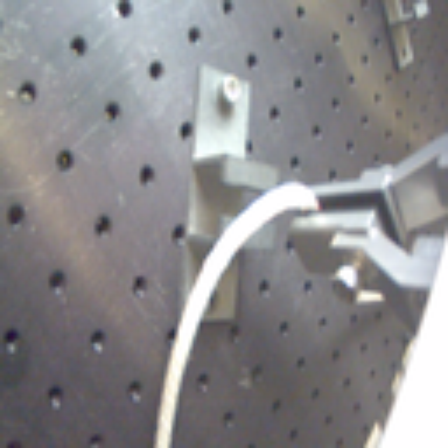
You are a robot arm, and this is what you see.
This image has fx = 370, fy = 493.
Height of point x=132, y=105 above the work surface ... 0.0 centimetres
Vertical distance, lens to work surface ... 13.5 centimetres
